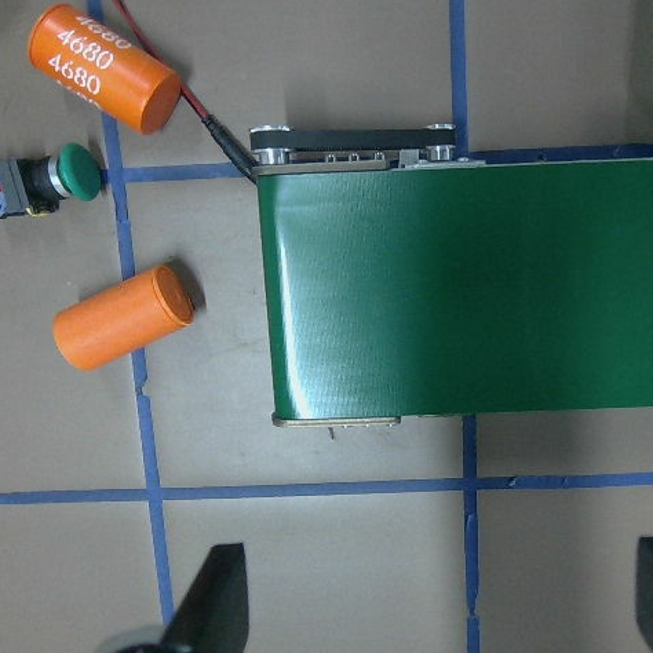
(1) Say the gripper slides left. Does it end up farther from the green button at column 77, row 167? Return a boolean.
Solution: false
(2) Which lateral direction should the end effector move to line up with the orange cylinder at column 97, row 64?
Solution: left
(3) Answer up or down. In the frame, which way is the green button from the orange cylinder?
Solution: down
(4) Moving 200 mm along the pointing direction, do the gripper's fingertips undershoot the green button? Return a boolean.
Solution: true
